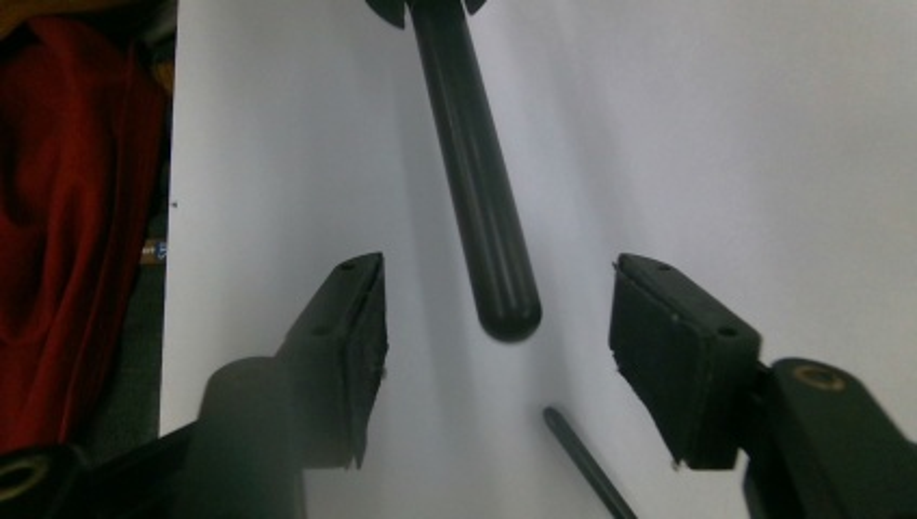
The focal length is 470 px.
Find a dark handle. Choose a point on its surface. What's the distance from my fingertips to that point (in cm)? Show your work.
Where the fingertips would meet: at (494, 285), depth ≈ 11.2 cm
Dark handle: at (500, 275), depth ≈ 8.2 cm
Forward = object depth - fingertip depth = 8.2 - 11.2 = -3.0 cm
Right of the fingertips ≈ -0.1 cm
Down from the fingertips ≈ -0.3 cm
Straight-line distance = sqrt(forward^2 + right^2 + down^2) = sqrt((-3.0)^2 + (-0.1)^2 + (-0.3)^2) = 3.0 cm
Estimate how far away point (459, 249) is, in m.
0.159
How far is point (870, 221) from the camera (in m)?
0.147
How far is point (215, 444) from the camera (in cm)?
5.5
